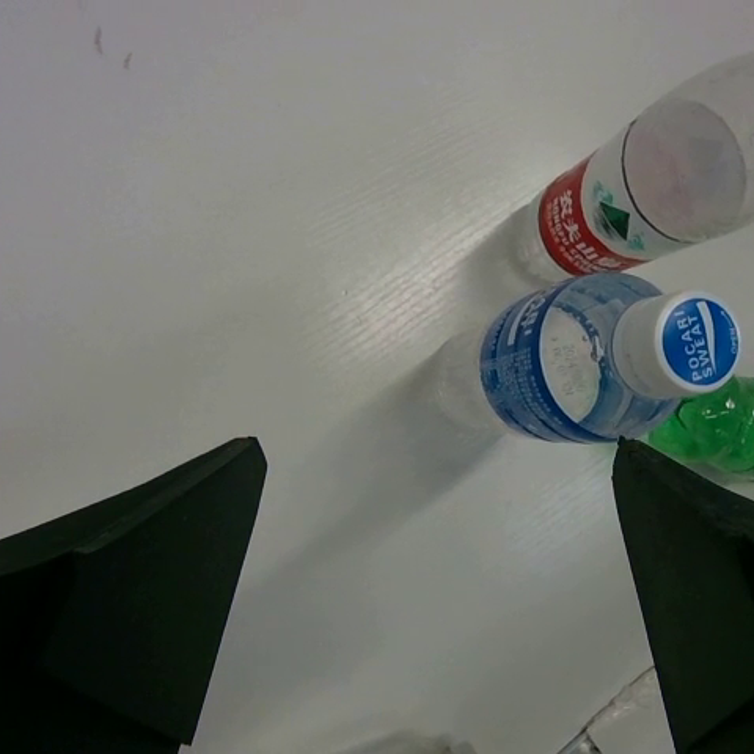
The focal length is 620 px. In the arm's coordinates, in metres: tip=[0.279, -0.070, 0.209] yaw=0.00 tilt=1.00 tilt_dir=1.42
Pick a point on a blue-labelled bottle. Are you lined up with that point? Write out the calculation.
Blue-labelled bottle: pixel (570, 365)
Spot straight below the gripper: (365, 450)
Gap right in the image ≈ 0.054 m
Gap up in the image ≈ 0.028 m
Image right, in the arm's axes = (cos(yaw), sin(yaw)) = (cos(0.00), sin(0.00)) = (1.000, 0.000)
Image up, in the arm's axes = (-sin(yaw), cos(yaw)) = (0.000, 1.000)
Move = gap right × image right + gap up × image up = 0.054 × (1.000, 0.000) + 0.028 × (0.000, 1.000) = (0.054, 0.028) m
Goal = tip + move = (0.279, -0.070) + (0.054, 0.028) = (0.333, -0.042) m
Length of the move = √(0.054² + 0.028²) = 0.061 m
Lined up (within 0.02 m)? 0.061 ≥ 0.02, so no
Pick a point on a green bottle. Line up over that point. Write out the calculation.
Green bottle: pixel (739, 429)
Spot straight below the gripper: (365, 450)
Gap right in the image ≈ 0.205 m
Gap up in the image ≈ 0.009 m
Image right, in the arm's axes = (cos(yaw), sin(yaw)) = (cos(0.00), sin(0.00)) = (1.000, 0.000)
Image up, in the arm's axes = (-sin(yaw), cos(yaw)) = (0.000, 1.000)
Move = gap right × image right + gap up × image up = 0.205 × (1.000, 0.000) + 0.009 × (0.000, 1.000) = (0.205, 0.009) m
Goal = tip + move = (0.279, -0.070) + (0.205, 0.009) = (0.484, -0.061) m
Length of the move = √(0.205² + 0.009²) = 0.205 m
Lined up to begin with (within 0.02 m)? 0.205 ≥ 0.02, so no
